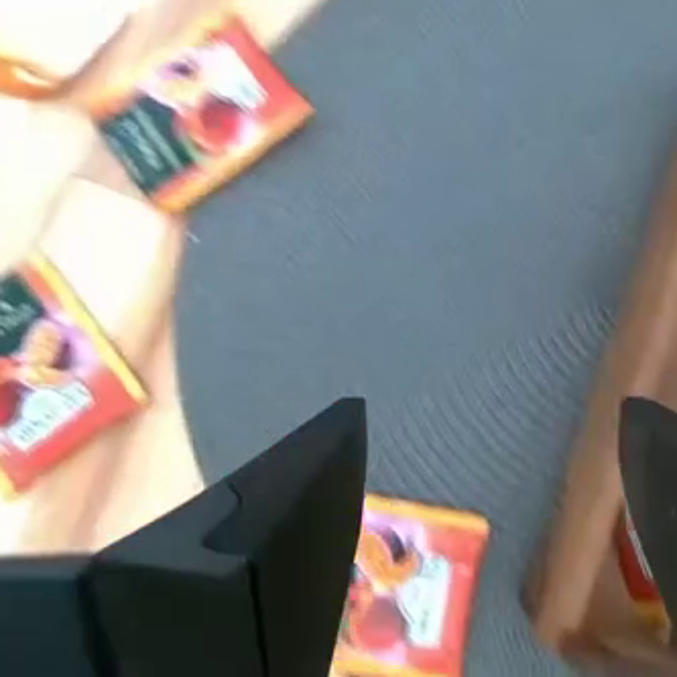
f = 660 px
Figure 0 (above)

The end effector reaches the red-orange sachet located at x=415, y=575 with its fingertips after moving 18mm to the left, 124mm down and 106mm forward.
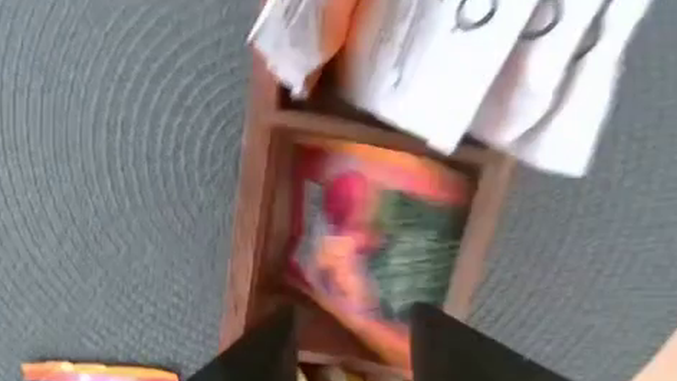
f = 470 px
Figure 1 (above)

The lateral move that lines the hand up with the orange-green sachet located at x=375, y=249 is 10mm to the right.
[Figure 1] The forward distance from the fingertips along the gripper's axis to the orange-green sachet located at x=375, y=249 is 48mm.
